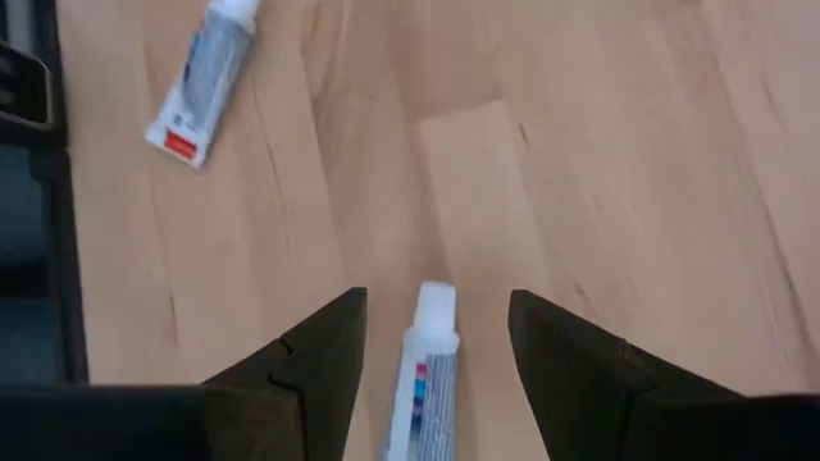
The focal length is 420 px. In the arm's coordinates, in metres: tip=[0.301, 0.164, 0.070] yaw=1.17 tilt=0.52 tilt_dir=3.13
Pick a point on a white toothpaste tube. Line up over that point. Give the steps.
White toothpaste tube: pixel (429, 372)
Going straight down, the gripper lands at: (469, 296)
Gap right in the picture ≈ -0.014 m
Gap up in the picture ≈ -0.030 m
Picture right, in the arm's axes = (cos(yaw), sin(yaw)) = (cos(1.17), sin(1.17)) = (0.390, 0.921)
Picture up, in the arm's axes = (-sin(yaw), cos(yaw)) = (-0.921, 0.390)
Move = gap right × picture right + gap up × picture up = -0.014 × (0.390, 0.921) + (-0.030) × (-0.921, 0.390) = (0.022, -0.025) m
New position = tip + move = (0.301, 0.164) + (0.022, -0.025) = (0.323, 0.139) m
Length of the move = √(0.022² + (-0.025)²) = 0.033 m
Lined up already (within 0.02 m)? 0.033 ≥ 0.02, so no
